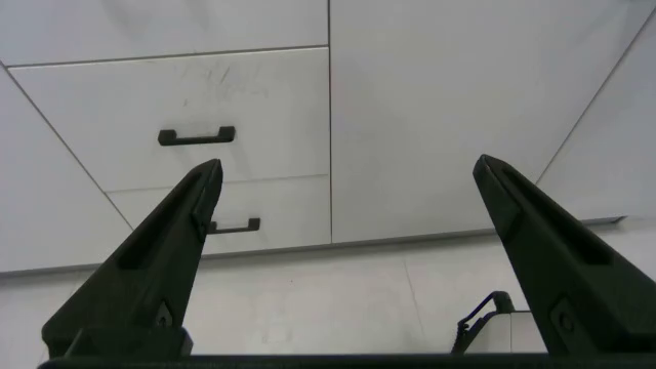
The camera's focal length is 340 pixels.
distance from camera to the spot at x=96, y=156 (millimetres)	492
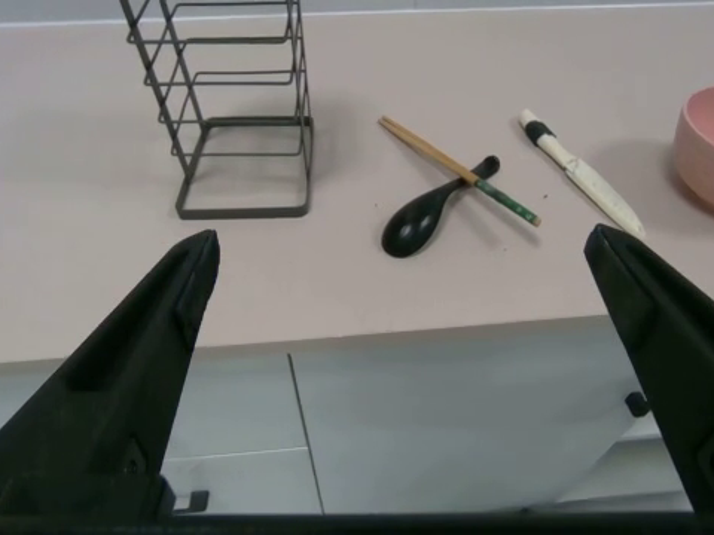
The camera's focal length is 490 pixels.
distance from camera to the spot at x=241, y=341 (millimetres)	337
